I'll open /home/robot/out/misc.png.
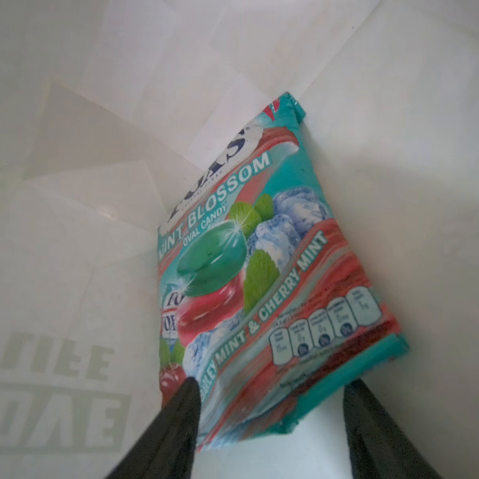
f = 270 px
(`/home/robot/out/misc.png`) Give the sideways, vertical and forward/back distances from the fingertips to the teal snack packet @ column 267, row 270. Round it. To touch the teal snack packet @ column 267, row 270, the robot must shift its gripper 0 cm left, 2 cm up and 4 cm forward.
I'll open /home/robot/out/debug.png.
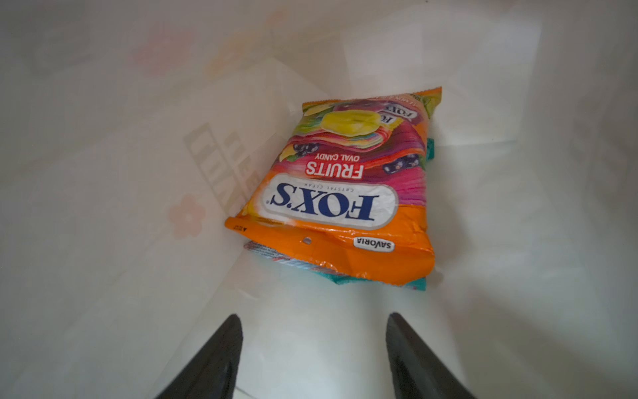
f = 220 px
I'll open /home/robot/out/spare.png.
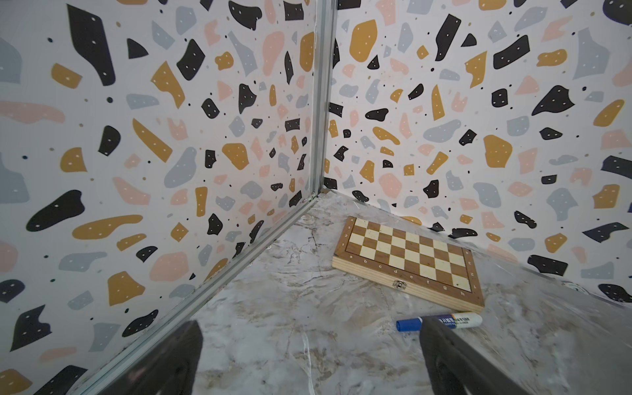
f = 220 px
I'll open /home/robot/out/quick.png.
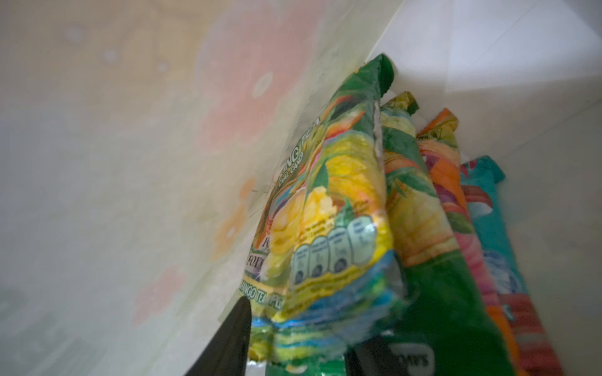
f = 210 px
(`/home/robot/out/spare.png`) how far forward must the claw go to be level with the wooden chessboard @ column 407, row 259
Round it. Counting only the direction the gripper points, the wooden chessboard @ column 407, row 259 is ahead of the jaw tips by 25 cm.
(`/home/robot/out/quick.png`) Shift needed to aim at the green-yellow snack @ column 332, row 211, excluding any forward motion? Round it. The end effector points straight at the green-yellow snack @ column 332, row 211 after shifting 1 cm right and 4 cm up.
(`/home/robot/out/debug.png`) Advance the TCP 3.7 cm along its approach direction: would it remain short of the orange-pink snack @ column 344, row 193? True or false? true
